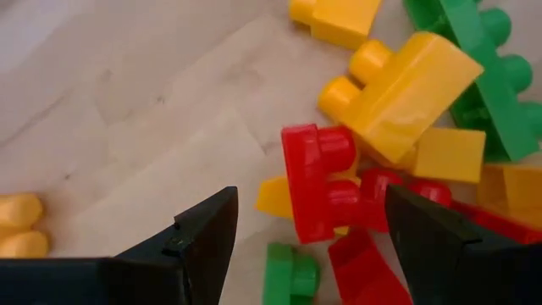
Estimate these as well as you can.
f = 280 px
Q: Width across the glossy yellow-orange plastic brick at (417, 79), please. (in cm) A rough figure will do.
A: 6 cm wide.
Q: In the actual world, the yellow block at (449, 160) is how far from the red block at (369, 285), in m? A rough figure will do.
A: ~0.09 m
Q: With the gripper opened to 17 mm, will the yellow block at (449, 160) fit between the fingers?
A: No
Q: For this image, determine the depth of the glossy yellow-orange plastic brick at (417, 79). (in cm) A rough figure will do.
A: I'd estimate 14 cm.
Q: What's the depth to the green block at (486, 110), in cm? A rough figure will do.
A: Maybe 16 cm.
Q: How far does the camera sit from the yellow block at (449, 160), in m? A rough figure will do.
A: 0.16 m from the camera.
